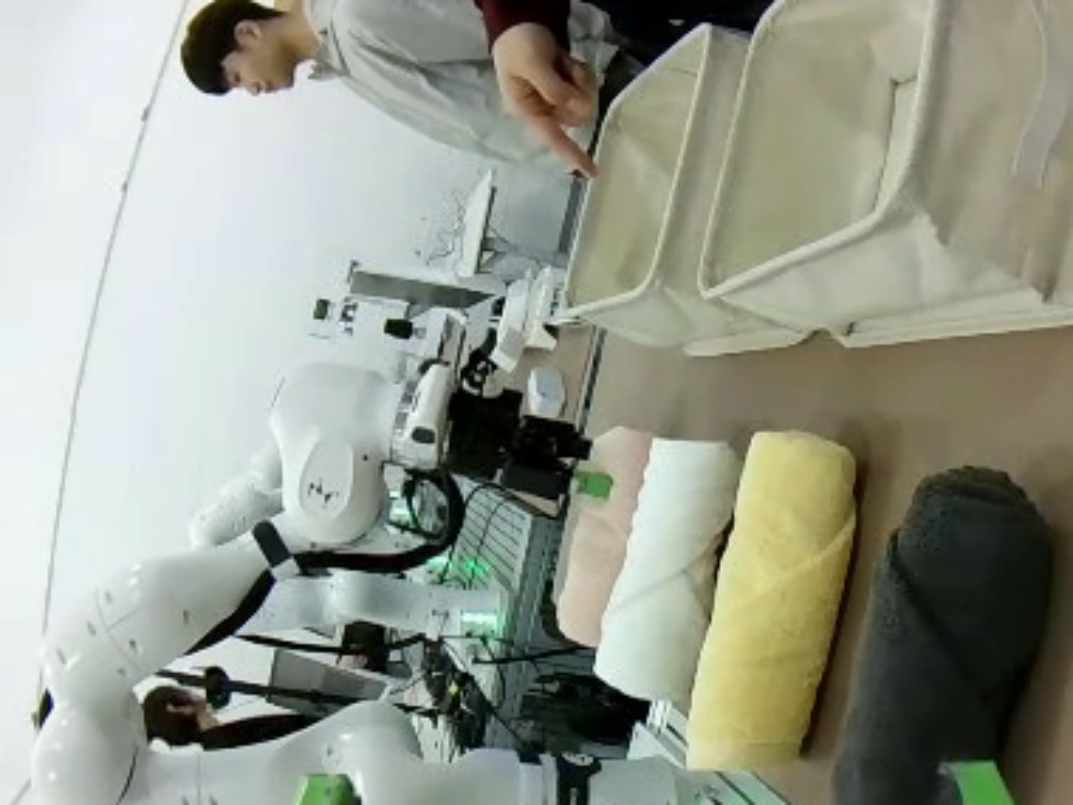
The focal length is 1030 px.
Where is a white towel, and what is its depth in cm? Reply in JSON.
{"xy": [653, 631], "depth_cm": 80.6}
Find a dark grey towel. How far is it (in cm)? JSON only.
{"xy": [961, 597], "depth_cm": 45.6}
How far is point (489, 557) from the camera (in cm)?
246.9
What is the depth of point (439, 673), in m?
2.54
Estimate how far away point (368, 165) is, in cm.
446.6
